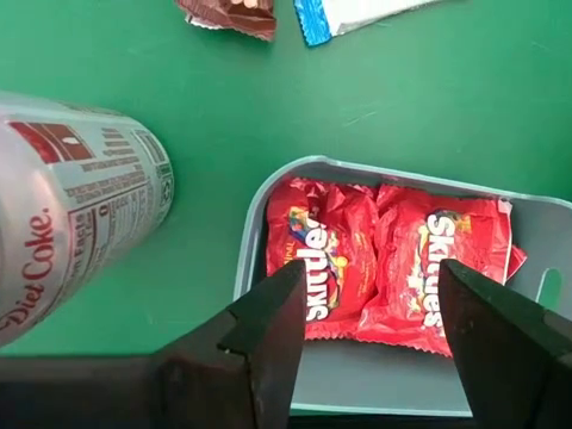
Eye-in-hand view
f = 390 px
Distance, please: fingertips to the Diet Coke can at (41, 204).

8.2cm.

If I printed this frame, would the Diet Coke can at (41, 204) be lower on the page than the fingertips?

No.

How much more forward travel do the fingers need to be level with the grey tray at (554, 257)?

7.5cm.

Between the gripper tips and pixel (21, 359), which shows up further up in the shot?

The gripper tips.

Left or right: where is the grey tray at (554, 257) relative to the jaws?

Right.

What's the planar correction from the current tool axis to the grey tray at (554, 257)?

Right by 9.6cm, then down by 3.2cm.

